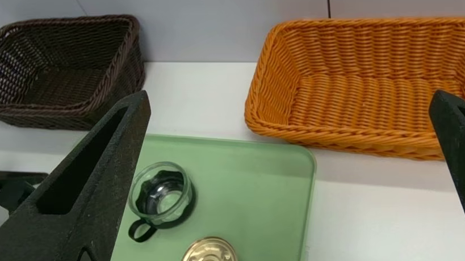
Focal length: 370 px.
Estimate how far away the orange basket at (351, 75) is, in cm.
50.3
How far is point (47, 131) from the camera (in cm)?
62.4
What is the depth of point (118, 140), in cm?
9.3
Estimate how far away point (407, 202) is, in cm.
42.7
